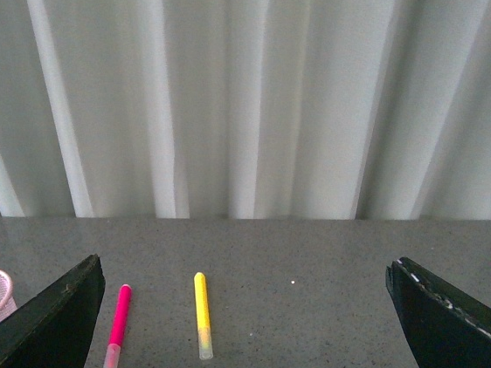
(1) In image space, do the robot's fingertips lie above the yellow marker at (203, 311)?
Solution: Yes.
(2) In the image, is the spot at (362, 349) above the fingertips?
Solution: No.
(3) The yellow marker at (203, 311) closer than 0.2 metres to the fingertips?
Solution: No.
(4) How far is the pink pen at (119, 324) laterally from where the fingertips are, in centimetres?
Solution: Left: 12.2 centimetres.
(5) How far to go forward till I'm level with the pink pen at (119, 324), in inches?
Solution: 8.1 inches.
